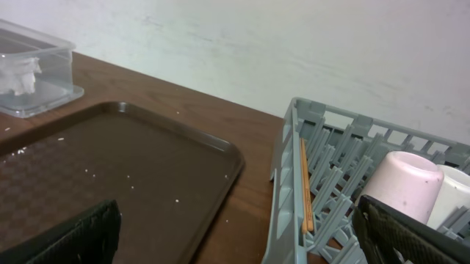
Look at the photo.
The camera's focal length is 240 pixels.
**How far are the gripper fingertips from the white cup located at (407, 179)? Round it.**
around 0.25 m

